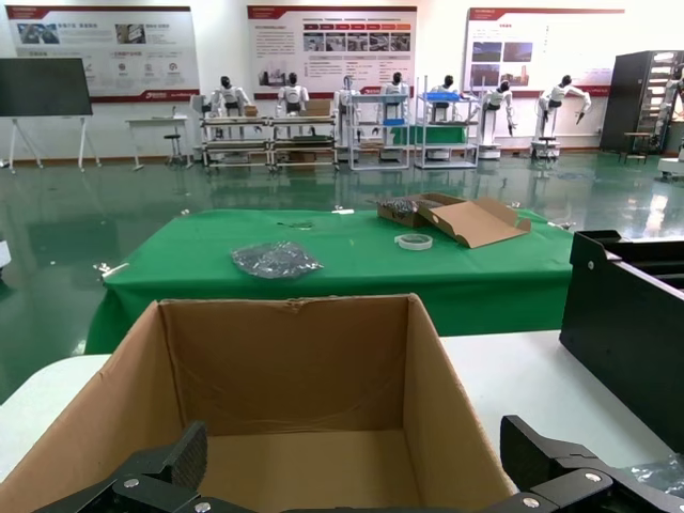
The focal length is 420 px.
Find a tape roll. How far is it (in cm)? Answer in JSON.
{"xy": [413, 242], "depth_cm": 109.6}
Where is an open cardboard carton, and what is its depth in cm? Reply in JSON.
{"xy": [471, 219], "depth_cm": 117.9}
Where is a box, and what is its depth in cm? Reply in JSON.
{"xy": [289, 362], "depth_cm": 40.8}
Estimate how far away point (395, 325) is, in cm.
39.5
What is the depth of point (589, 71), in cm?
705.6
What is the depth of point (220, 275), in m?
0.896
